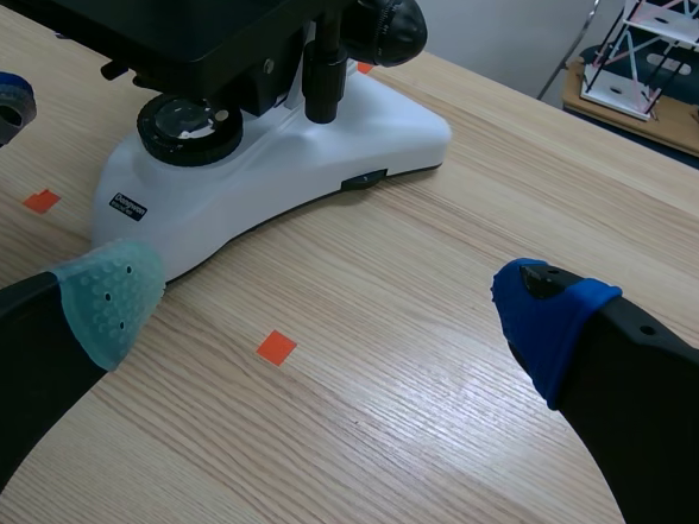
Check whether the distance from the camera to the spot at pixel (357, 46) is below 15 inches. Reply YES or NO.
YES
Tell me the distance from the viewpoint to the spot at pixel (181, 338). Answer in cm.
30.7 centimeters
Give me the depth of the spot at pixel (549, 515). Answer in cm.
26.9 centimeters
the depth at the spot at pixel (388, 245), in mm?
368 millimeters
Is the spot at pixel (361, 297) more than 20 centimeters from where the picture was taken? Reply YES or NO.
YES
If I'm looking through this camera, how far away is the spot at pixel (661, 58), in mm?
1091 millimeters
